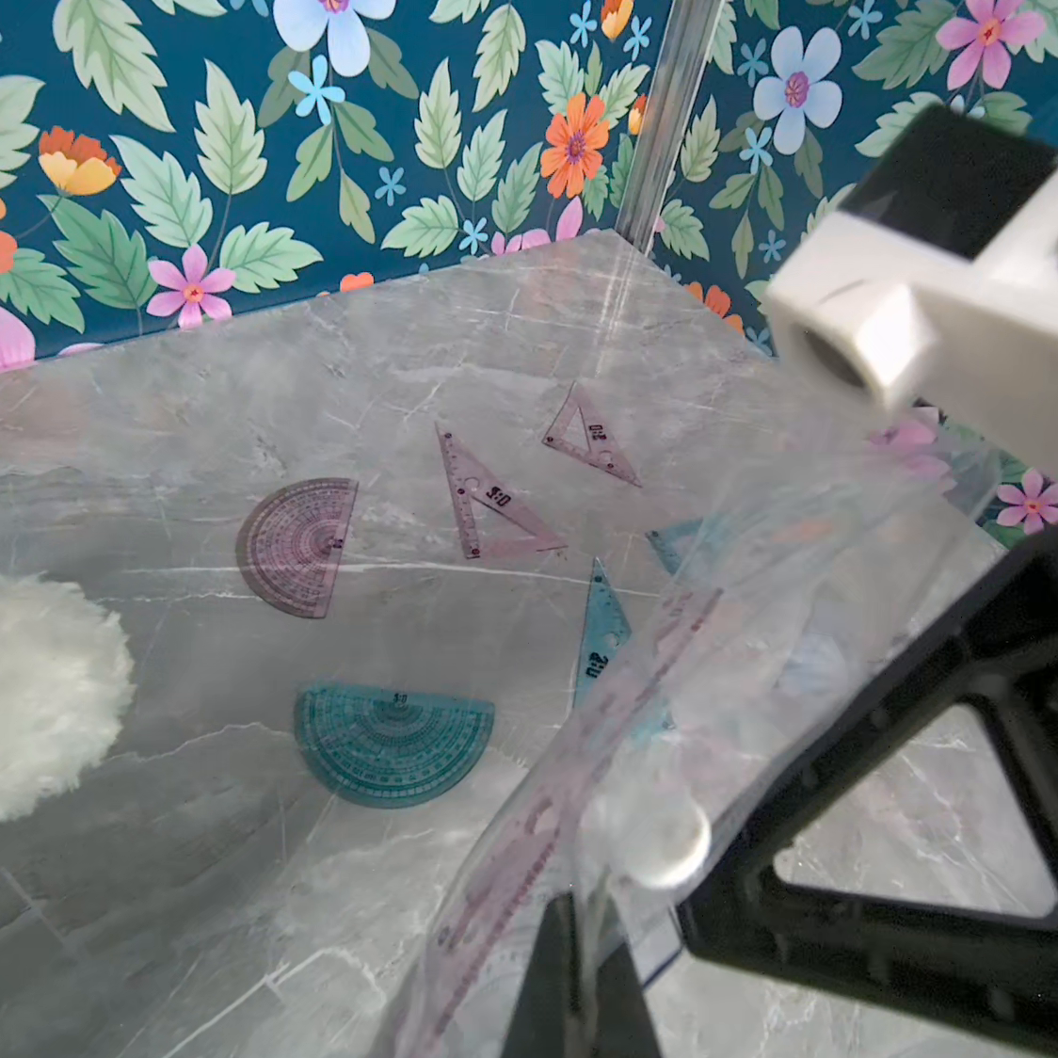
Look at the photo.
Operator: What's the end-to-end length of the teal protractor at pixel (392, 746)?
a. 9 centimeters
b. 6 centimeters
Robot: a
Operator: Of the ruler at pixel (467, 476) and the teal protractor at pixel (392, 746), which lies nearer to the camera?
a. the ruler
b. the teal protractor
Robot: b
